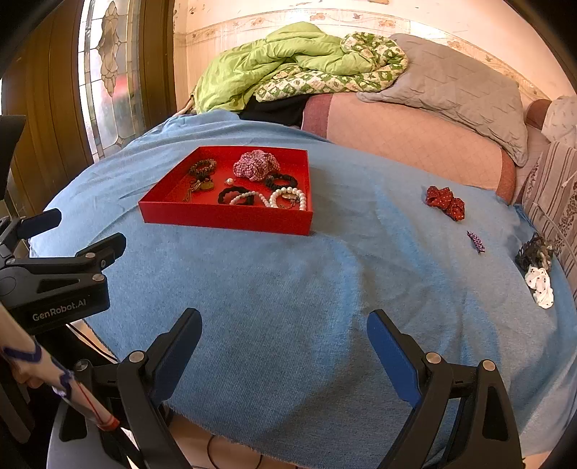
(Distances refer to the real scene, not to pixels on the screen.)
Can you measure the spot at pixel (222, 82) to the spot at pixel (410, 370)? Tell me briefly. Close to 93.2 centimeters.
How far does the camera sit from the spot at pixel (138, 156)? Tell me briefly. It's about 46.5 centimeters away.
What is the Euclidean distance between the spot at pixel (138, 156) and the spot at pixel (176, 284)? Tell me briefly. Estimated: 47.7 centimeters.
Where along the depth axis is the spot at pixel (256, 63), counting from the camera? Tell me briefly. Around 60.4 centimeters.
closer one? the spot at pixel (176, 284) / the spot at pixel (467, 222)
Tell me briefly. It looks like the spot at pixel (176, 284) is nearer.
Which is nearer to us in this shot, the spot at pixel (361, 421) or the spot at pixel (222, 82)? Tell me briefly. That would be the spot at pixel (361, 421).
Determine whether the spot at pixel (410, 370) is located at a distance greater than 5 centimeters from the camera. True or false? true
